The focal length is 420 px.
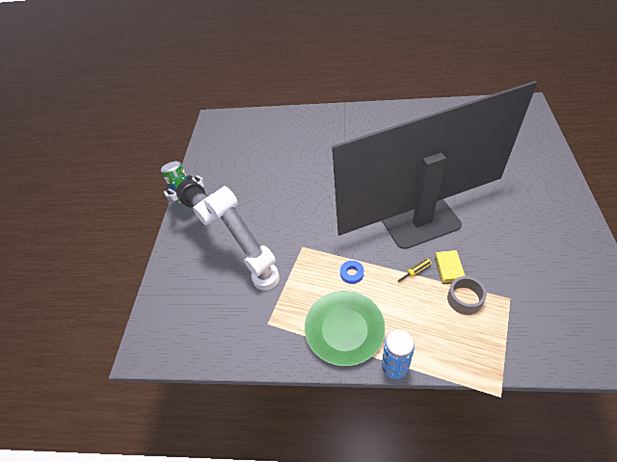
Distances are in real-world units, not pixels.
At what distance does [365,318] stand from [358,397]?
857 mm

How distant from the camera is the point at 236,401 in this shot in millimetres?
1867

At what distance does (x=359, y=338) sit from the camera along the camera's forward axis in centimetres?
110.0

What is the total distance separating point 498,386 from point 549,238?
0.50 metres

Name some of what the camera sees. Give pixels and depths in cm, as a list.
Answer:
- monitor (426, 166): 109.5 cm
- sponge (448, 266): 117.9 cm
- screwdriver (416, 269): 118.9 cm

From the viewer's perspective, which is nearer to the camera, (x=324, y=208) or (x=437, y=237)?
(x=437, y=237)

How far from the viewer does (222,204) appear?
107.0cm

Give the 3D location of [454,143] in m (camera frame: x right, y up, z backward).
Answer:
(0.388, 0.232, -1.103)

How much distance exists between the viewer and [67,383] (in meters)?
2.00

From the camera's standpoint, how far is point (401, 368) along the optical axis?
3.169 ft

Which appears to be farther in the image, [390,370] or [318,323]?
[318,323]

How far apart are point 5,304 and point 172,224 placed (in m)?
1.58

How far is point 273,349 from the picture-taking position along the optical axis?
1.11m

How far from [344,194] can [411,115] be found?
28.63 inches

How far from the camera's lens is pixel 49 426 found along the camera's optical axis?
187.9cm

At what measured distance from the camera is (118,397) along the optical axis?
6.330 ft

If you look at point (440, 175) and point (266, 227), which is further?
point (266, 227)

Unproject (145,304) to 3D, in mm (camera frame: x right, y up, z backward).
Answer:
(-486, -219, -1234)
